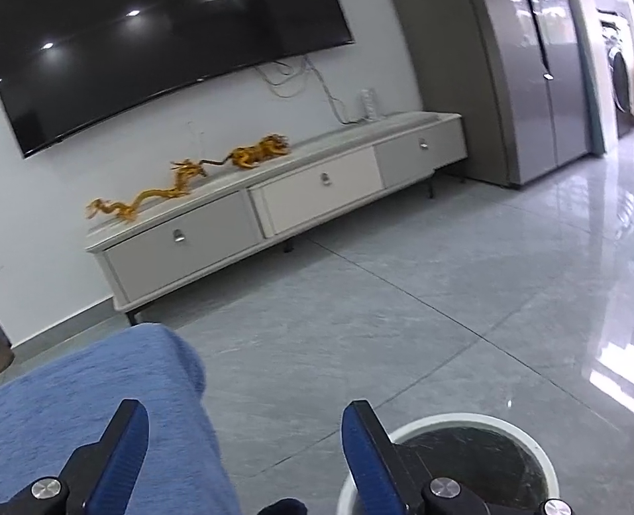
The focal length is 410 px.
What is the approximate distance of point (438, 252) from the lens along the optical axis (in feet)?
4.93

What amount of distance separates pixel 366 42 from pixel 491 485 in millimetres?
2033

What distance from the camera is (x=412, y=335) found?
111.4cm

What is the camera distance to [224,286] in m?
1.64

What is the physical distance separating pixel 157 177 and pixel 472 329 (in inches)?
52.50

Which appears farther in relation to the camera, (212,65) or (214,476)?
(212,65)

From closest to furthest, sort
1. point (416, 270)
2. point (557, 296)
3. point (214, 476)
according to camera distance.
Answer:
point (214, 476) < point (557, 296) < point (416, 270)

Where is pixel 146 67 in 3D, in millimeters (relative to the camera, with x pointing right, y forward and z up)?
(-640, 1404, 785)

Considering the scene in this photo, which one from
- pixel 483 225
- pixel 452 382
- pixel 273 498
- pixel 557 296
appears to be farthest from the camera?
pixel 483 225

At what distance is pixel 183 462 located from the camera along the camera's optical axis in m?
0.30

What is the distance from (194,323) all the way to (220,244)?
0.32m

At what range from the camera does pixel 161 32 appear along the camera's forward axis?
4.545 feet

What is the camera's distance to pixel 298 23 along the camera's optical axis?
1648 mm

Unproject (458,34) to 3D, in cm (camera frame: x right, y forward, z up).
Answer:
(72.0, 167.8, 107.8)

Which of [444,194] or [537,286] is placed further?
[444,194]

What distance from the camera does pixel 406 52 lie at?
2.03 metres

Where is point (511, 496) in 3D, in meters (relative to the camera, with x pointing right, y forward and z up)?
(0.257, 0.399, -0.279)

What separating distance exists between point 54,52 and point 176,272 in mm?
1029

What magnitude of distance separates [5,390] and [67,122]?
4.063 ft

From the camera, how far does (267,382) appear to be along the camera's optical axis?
3.498 ft

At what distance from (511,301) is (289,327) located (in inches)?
27.85

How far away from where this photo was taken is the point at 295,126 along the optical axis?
1.85 meters

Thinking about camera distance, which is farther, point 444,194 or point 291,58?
point 444,194
